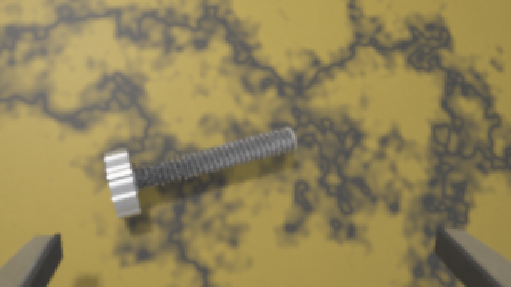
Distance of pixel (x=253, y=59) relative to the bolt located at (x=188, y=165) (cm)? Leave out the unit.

4.6

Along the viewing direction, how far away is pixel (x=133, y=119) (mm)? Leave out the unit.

130

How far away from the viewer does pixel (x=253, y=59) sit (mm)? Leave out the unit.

143

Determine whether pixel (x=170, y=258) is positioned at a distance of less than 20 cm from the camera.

yes

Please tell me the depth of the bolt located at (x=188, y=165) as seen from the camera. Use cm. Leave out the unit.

12.0

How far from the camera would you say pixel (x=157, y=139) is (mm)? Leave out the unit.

131

